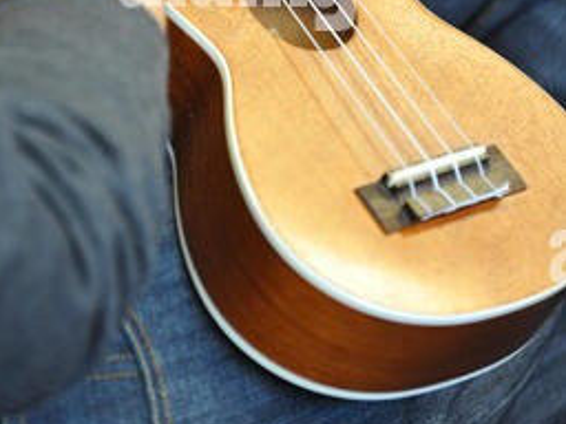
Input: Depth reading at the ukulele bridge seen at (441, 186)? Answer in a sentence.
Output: As far as I can tell, the ukulele bridge seen at (441, 186) is 62 centimetres from the camera.
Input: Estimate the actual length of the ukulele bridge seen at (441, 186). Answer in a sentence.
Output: At its longest, the ukulele bridge seen at (441, 186) measures roughly 6 centimetres.
